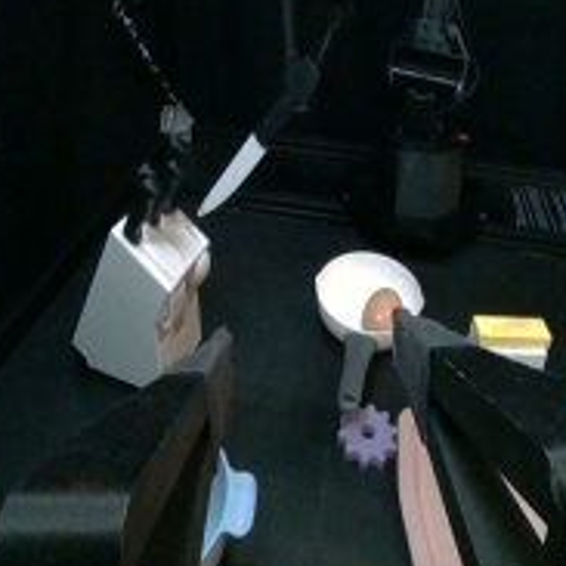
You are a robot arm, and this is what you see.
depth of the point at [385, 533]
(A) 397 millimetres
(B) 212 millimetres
A
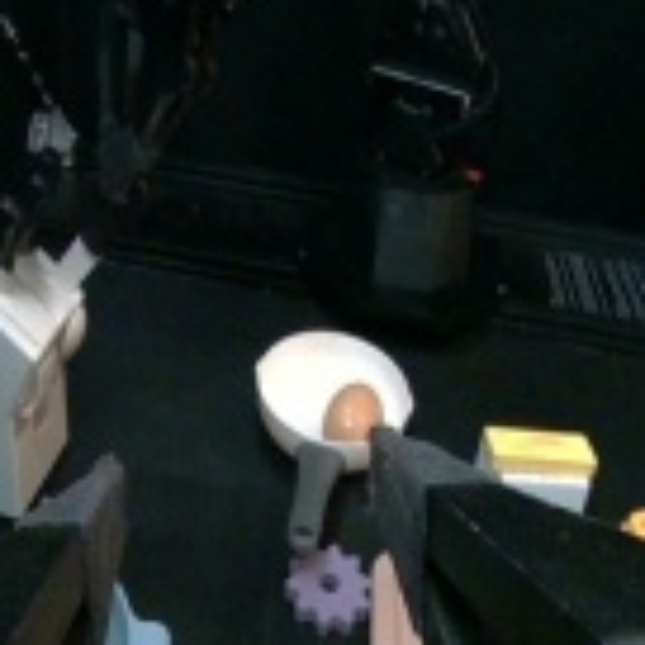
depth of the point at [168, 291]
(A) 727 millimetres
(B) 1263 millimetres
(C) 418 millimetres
A
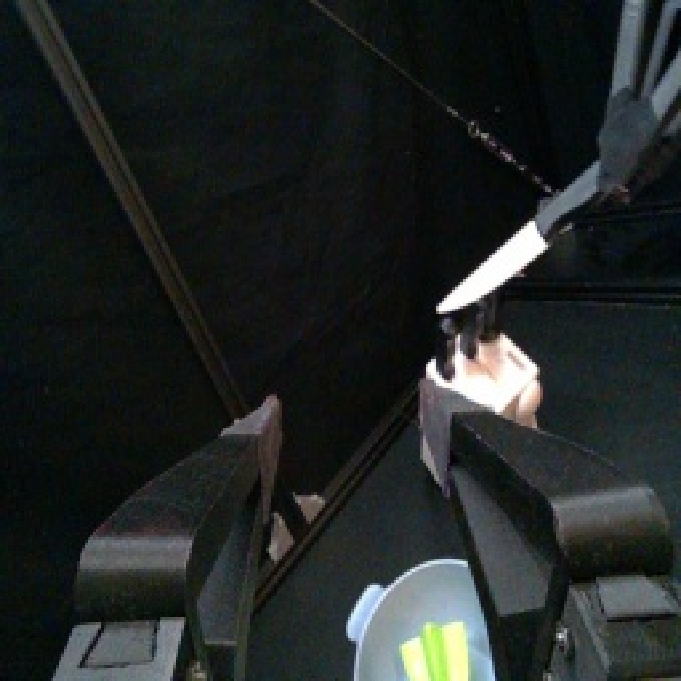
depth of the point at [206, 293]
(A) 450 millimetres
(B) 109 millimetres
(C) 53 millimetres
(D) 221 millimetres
A
